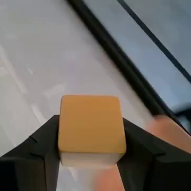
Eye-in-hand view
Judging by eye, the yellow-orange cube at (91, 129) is 8.1 centimeters from the camera.
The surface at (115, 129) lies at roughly 8.3 centimeters from the camera.
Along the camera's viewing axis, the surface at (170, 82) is 134.2 centimeters out.
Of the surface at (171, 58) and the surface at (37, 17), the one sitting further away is the surface at (171, 58).
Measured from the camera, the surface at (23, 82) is 25.8 centimeters away.
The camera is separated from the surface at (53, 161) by 7.8 centimeters.
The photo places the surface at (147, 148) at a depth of 6.9 centimeters.
